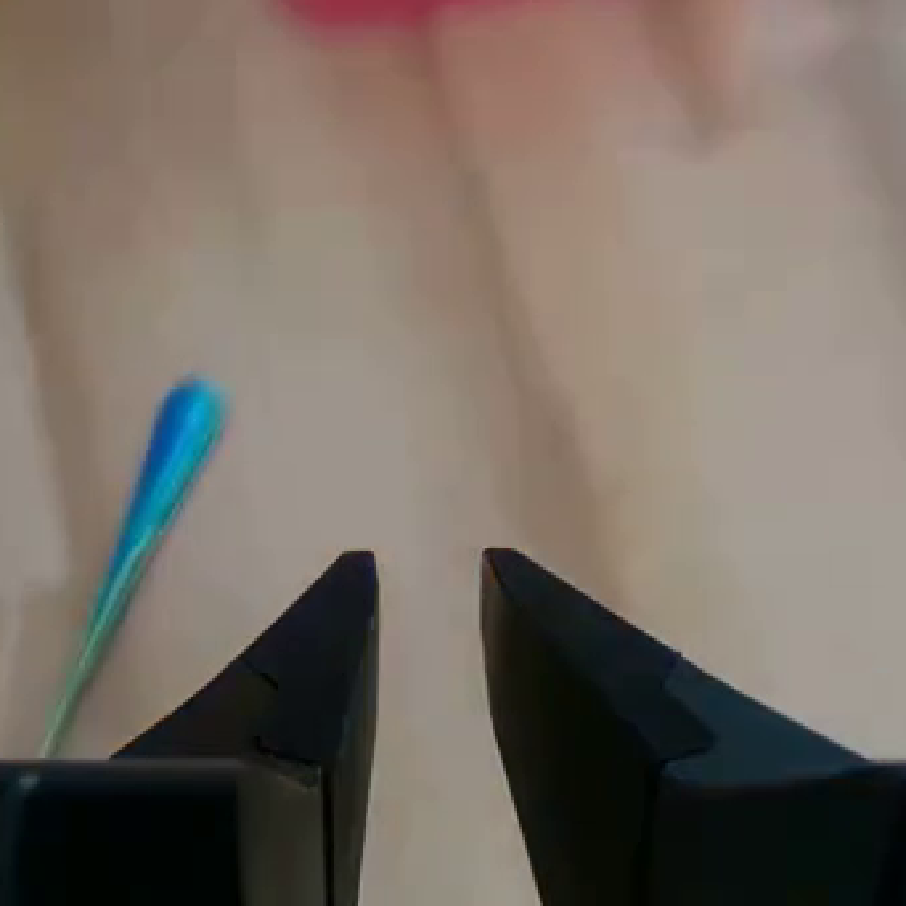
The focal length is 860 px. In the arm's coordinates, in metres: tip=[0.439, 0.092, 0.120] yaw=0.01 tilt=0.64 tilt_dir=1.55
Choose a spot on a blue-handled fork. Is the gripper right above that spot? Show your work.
Blue-handled fork: pixel (131, 541)
Spot straight below the gripper: (389, 629)
Error right in the image ≈ -0.069 m
Error up in the image ≈ 0.023 m
Image right, in the arm's axes = (cos(yaw), sin(yaw)) = (cos(0.01), sin(0.01)) = (1.000, 0.010)
Image up, in the arm's axes = (-sin(yaw), cos(yaw)) = (-0.010, 1.000)
Move = error right × image right + error up × image up = -0.069 × (1.000, 0.010) + 0.023 × (-0.010, 1.000) = (-0.069, 0.022) m
Target = tip + move = (0.439, 0.092) + (-0.069, 0.022) = (0.370, 0.114) m
Length of the move = √((-0.069)² + 0.022²) = 0.072 m
Lined up (within 0.02 m)? 0.072 ≥ 0.02, so no
